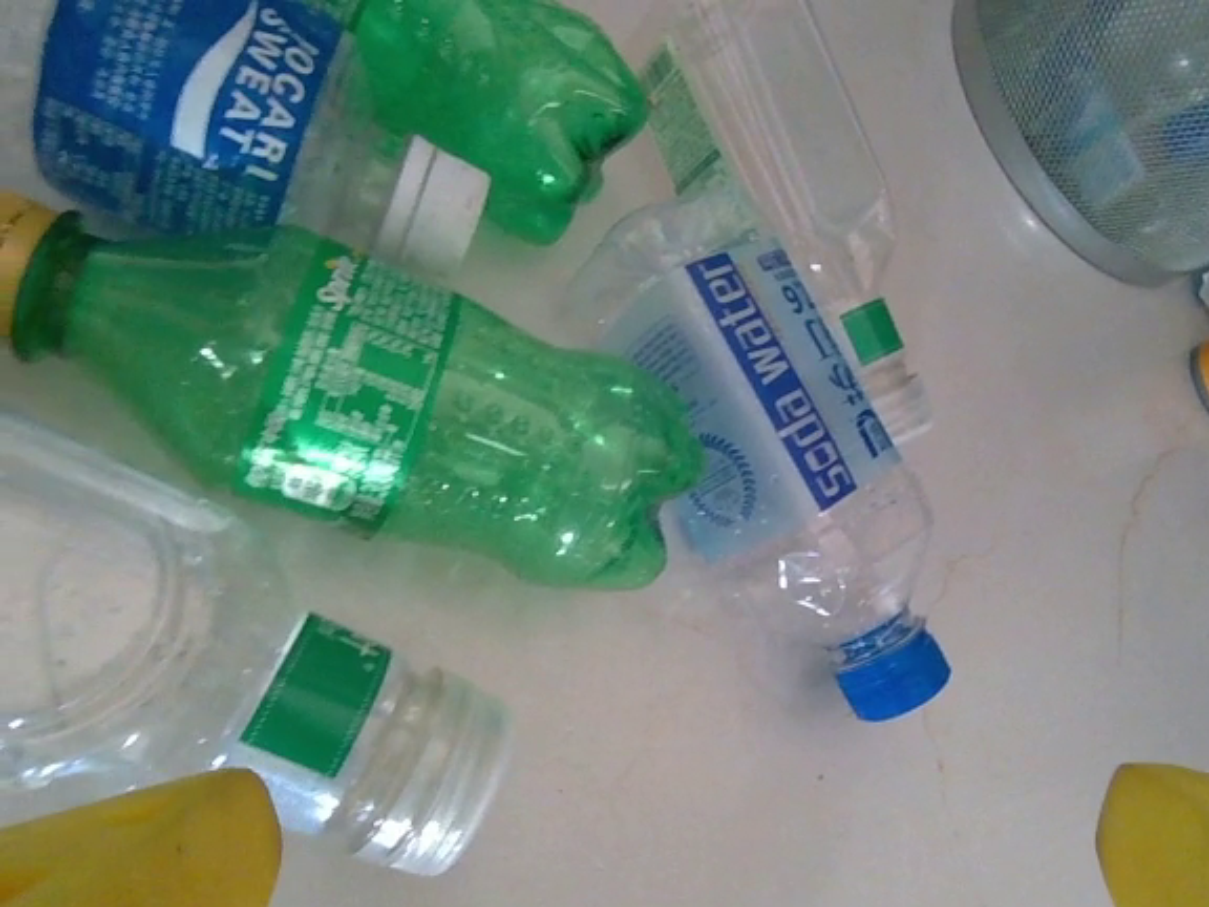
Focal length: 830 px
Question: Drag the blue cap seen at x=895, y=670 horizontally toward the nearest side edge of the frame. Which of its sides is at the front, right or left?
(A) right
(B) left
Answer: (A)

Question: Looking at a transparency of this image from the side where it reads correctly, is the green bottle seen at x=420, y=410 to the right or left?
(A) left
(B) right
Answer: (A)

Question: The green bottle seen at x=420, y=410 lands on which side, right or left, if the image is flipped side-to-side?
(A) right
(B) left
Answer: (A)

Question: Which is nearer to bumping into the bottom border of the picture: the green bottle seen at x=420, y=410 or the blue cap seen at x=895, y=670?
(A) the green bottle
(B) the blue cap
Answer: (B)

